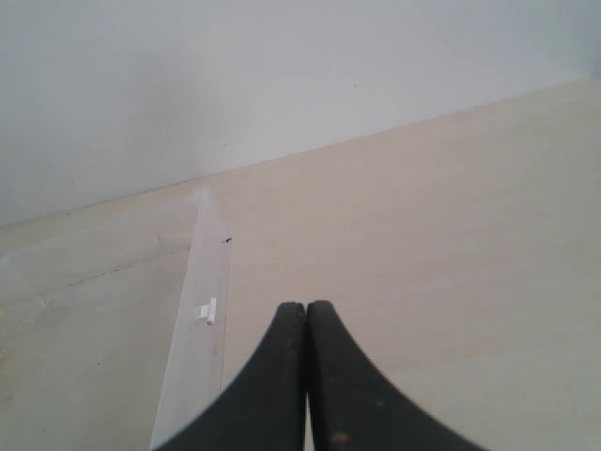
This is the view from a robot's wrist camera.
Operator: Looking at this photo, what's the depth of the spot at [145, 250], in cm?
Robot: 53.4 centimetres
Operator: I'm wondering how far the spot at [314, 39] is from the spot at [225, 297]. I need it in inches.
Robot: 14.0 inches
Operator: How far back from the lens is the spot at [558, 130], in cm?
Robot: 56.3 centimetres
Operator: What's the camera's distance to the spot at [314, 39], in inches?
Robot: 23.9 inches
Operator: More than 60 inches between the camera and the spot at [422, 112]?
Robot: no
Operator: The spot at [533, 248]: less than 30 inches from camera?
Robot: yes
